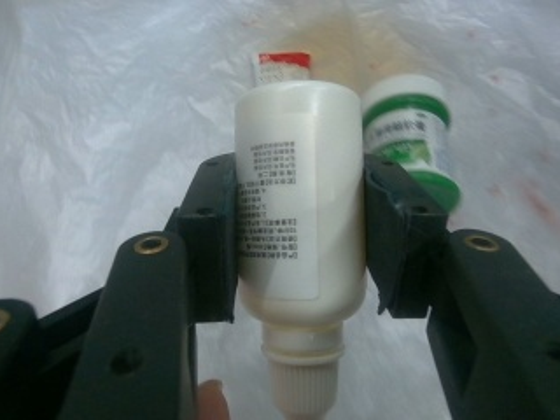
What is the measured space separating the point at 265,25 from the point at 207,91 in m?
0.07

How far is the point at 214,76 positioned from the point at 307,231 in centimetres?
14.8

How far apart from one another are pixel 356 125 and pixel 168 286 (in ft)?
0.20

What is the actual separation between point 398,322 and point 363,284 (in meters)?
0.06

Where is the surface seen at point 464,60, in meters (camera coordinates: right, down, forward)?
(0.111, -0.090, 0.228)

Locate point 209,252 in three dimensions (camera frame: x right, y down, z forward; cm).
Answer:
(-1.5, 0.9, 8.1)

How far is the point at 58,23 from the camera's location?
0.715ft

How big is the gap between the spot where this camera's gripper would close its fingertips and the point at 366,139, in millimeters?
71

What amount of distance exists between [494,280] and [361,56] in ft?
0.62

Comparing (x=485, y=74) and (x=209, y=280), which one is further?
(x=485, y=74)

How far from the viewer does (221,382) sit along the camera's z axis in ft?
0.44

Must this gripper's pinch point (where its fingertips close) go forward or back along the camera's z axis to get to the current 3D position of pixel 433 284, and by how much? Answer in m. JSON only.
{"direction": "back", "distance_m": 0.026}

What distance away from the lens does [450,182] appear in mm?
143

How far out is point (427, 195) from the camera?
0.283ft

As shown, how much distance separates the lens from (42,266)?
0.493 ft

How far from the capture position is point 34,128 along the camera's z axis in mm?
181

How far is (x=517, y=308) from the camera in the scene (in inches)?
2.37

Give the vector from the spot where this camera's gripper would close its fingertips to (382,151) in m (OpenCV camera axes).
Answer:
(0.037, -0.019, 0.045)

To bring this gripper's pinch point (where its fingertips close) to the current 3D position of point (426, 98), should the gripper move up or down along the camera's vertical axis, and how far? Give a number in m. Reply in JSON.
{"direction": "up", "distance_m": 0.042}

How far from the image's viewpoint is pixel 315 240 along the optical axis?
0.303 feet

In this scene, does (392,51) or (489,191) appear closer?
(489,191)

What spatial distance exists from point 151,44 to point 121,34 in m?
0.02

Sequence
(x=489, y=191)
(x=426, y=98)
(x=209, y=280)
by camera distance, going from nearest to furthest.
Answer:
(x=209, y=280), (x=426, y=98), (x=489, y=191)

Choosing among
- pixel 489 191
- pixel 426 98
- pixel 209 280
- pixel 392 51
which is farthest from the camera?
pixel 392 51

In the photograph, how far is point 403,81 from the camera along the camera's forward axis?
0.533 feet

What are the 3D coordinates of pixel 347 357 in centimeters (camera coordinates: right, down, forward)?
(2.5, 5.5, 14.2)
